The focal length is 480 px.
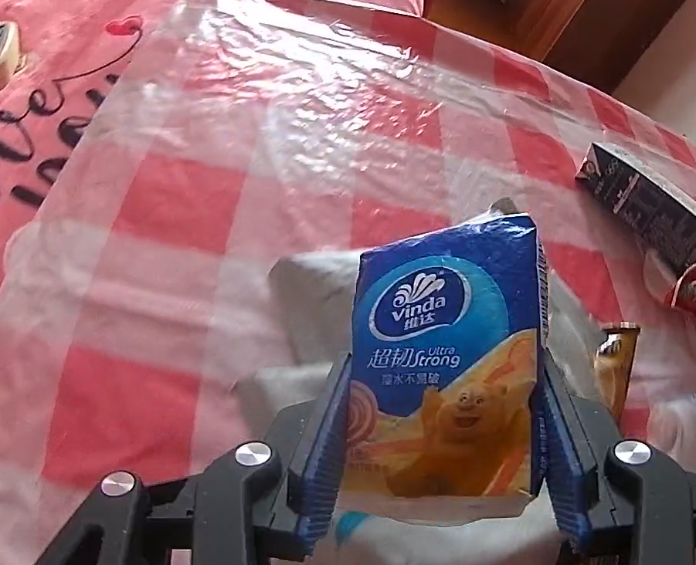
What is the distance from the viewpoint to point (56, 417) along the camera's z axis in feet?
0.491

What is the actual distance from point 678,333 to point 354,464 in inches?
10.44

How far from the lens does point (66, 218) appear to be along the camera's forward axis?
7.64 inches

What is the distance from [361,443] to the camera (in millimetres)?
105

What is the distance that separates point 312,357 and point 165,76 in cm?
19.7

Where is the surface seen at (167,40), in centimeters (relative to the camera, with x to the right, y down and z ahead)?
(-13.3, -16.0, 28.1)

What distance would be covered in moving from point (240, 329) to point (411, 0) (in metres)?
0.675

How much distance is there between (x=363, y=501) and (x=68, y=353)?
132mm

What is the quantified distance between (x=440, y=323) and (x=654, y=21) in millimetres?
1689

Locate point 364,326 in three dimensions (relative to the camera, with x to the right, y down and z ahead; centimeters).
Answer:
(0.4, 1.1, 11.7)

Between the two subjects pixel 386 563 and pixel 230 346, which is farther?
pixel 230 346

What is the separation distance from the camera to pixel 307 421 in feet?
0.311

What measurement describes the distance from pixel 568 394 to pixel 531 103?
33.7 centimetres

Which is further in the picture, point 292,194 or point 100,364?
point 292,194

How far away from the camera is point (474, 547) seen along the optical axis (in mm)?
132

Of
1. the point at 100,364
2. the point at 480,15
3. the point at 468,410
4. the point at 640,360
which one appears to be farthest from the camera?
the point at 480,15

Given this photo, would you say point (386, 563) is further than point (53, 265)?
No

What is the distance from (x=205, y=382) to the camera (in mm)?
176

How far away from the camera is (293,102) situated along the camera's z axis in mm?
278

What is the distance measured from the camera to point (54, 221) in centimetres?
19.1

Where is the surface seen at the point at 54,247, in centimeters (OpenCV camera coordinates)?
(-13.5, -1.2, 18.5)

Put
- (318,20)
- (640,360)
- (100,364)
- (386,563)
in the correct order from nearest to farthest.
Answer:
(386,563) → (100,364) → (640,360) → (318,20)

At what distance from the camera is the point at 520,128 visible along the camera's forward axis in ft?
1.098
